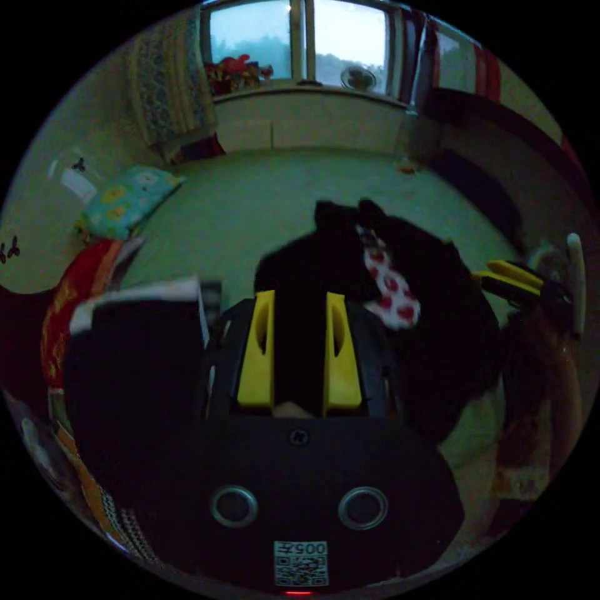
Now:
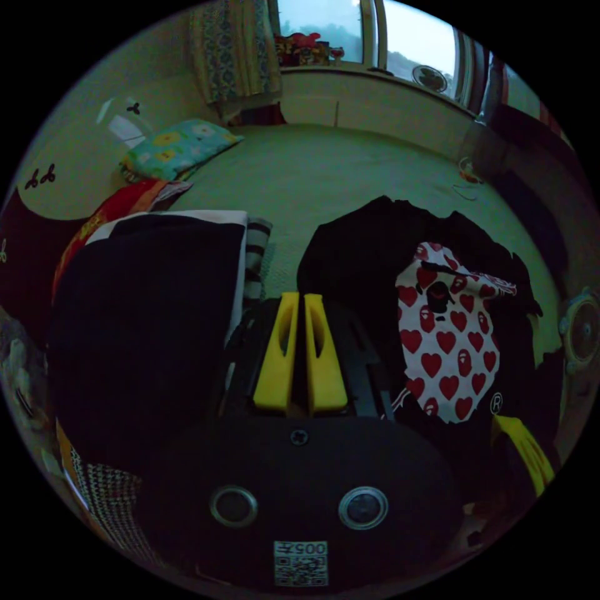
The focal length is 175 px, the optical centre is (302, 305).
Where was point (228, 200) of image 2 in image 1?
[182, 252]
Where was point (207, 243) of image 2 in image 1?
[173, 321]
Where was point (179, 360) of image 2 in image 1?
[179, 410]
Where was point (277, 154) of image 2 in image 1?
[219, 191]
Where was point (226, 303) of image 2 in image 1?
[200, 362]
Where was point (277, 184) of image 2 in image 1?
[221, 227]
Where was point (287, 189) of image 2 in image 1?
[231, 231]
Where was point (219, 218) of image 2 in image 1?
[176, 291]
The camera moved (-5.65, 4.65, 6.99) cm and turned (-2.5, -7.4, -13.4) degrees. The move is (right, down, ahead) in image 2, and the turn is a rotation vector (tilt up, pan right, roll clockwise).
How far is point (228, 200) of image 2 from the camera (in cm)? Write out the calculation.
In image 1: (182, 252)
Lens distortion: too large to triangulate
Depth by eye ≈ 47.6 cm
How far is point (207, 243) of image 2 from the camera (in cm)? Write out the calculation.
In image 1: (173, 321)
Lens distortion: too large to triangulate
Depth by eye ≈ 18.9 cm
